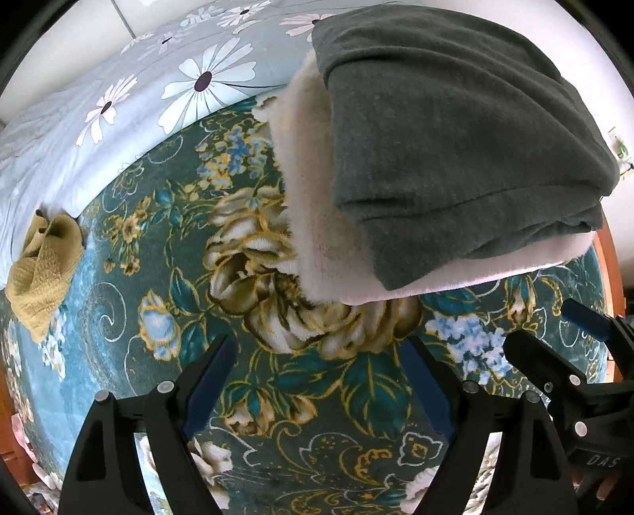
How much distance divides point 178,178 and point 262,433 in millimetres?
332

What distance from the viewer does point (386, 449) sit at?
0.657ft

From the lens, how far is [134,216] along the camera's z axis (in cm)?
27.2

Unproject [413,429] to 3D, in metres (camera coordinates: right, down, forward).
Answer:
(0.102, 0.164, 0.201)

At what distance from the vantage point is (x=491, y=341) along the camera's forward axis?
0.218 metres

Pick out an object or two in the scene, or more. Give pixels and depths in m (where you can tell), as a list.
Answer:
- pale blue daisy-print quilt (131, 107)
- teal floral bed blanket (301, 388): 0.223 m
- crumpled mustard knitted garment (44, 258)

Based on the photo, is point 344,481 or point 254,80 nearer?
point 344,481

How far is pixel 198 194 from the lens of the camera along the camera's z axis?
10.50 inches

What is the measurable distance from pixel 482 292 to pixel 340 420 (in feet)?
0.691

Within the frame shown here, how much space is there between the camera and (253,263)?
249 millimetres

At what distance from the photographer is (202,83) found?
0.243 metres

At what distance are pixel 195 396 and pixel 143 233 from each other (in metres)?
0.289

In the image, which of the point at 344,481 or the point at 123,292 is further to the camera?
the point at 123,292

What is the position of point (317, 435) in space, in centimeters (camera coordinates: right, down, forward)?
(0.2, 16.9, 21.2)

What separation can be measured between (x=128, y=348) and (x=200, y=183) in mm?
239

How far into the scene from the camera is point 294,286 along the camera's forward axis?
0.241 metres

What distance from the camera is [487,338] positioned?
22.0 cm
